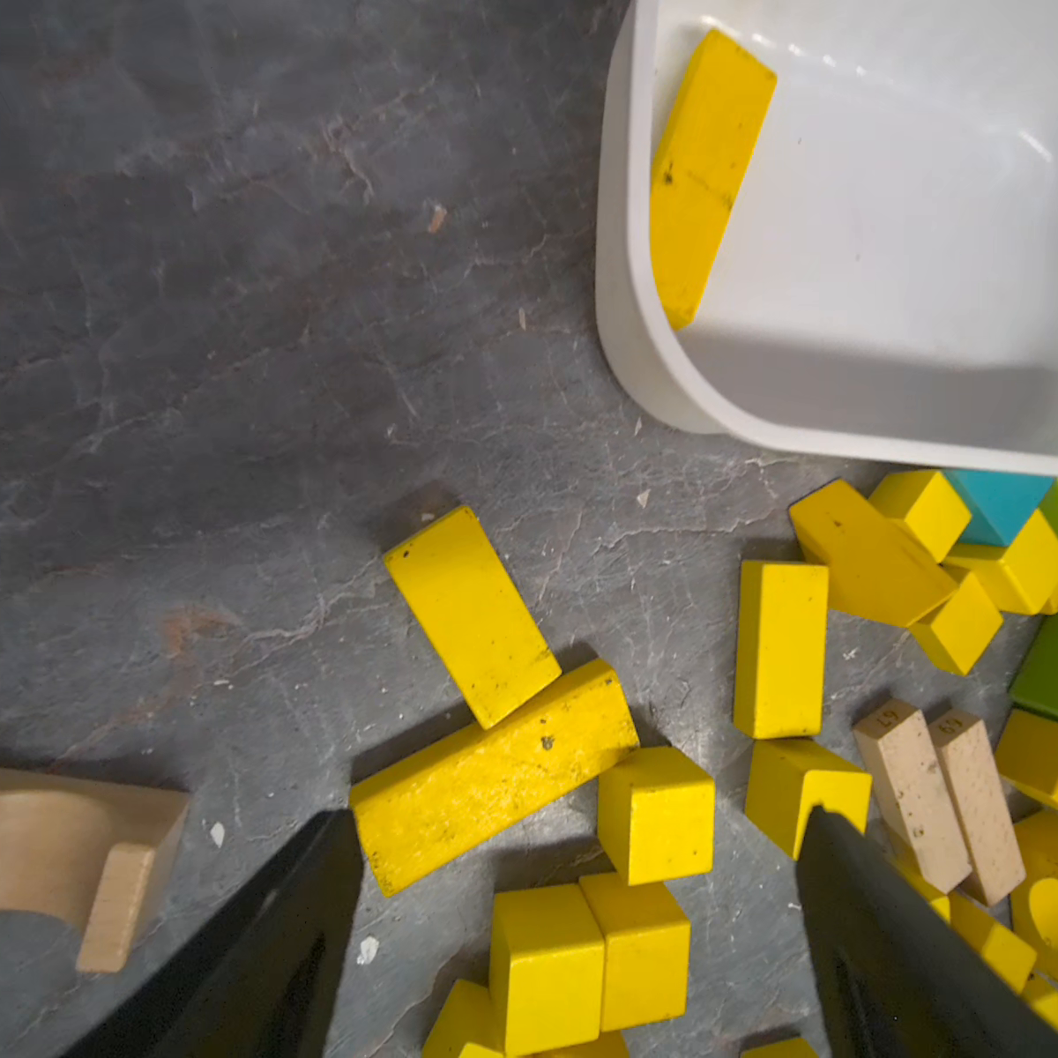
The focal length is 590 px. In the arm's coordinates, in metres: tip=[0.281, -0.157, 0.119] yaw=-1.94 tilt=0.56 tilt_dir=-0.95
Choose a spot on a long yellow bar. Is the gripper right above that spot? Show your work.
Long yellow bar: pixel (496, 773)
Spot straight below the gripper: (473, 685)
Offset right in the picture ≈ 0.007 m
Offset up in the picture ≈ -0.027 m
Picture right, in the arm's axes = (cos(yaw), sin(yaw)) = (cos(-1.94), sin(-1.94)) = (-0.361, -0.933)
Picture up, in the arm's axes = (-sin(yaw), cos(yaw)) = (0.933, -0.361)
Move = offset right · picture right + offset up · picture up = 0.007 · (-0.361, -0.933) + (-0.027) · (0.933, -0.361) = (-0.028, 0.003) m
Goal = tip + move = (0.281, -0.157) + (-0.028, 0.003) = (0.253, -0.154) m
Length of the move = √((-0.028)² + 0.003²) = 0.028 m
Lined up (within 0.02 m)? 0.028 ≥ 0.02, so no
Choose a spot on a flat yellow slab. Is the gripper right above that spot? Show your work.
Flat yellow slab: pixel (470, 614)
Spot straight below the gripper: (473, 685)
Offset right in the picture ≈ -0.001 m
Offset up in the picture ≈ 0.021 m
Picture right, in the arm's axes = (cos(yaw), sin(yaw)) = (cos(-1.94), sin(-1.94)) = (-0.361, -0.933)
Picture up, in the arm's axes = (-sin(yaw), cos(yaw)) = (0.933, -0.361)
Move = offset right · picture right + offset up · picture up = -0.001 · (-0.361, -0.933) + 0.021 · (0.933, -0.361) = (0.020, -0.007) m
Goal = tip + move = (0.281, -0.157) + (0.020, -0.007) = (0.301, -0.164) m
Length of the move = √(0.020² + (-0.007)²) = 0.021 m
Lined up (within 0.02 m)? 0.021 ≥ 0.02, so no
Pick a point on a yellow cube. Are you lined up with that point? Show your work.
Yellow cube: pixel (655, 813)
Spot straight below the gripper: (473, 685)
Offset right in the picture ≈ 0.056 m
Offset up in the picture ≈ -0.039 m
Picture right, in the arm's axes = (cos(yaw), sin(yaw)) = (cos(-1.94), sin(-1.94)) = (-0.361, -0.933)
Picture up, in the arm's axes = (-sin(yaw), cos(yaw)) = (0.933, -0.361)
Move = offset right · picture right + offset up · picture up = 0.056 · (-0.361, -0.933) + (-0.039) · (0.933, -0.361) = (-0.057, -0.038) m
Goal = tip + move = (0.281, -0.157) + (-0.057, -0.038) = (0.224, -0.195) m
Length of the move = √((-0.057)² + (-0.038)²) = 0.069 m
Lined up (within 0.02 m)? 0.069 ≥ 0.02, so no
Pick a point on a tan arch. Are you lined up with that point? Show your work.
Tan arch: pixel (3, 857)
Spot straight below the gripper: (473, 685)
Offset right in the picture ≈ -0.119 m
Offset up in the picture ≈ -0.030 m
Picture right, in the arm's axes = (cos(yaw), sin(yaw)) = (cos(-1.94), sin(-1.94)) = (-0.361, -0.933)
Picture up, in the arm's axes = (-sin(yaw), cos(yaw)) = (0.933, -0.361)
Move = offset right · picture right + offset up · picture up = -0.119 · (-0.361, -0.933) + (-0.030) · (0.933, -0.361) = (0.015, 0.122) m
Goal = tip + move = (0.281, -0.157) + (0.015, 0.122) = (0.296, -0.035) m
Length of the move = √(0.015² + 0.122²) = 0.123 m
Lined up (within 0.02 m)? 0.123 ≥ 0.02, so no
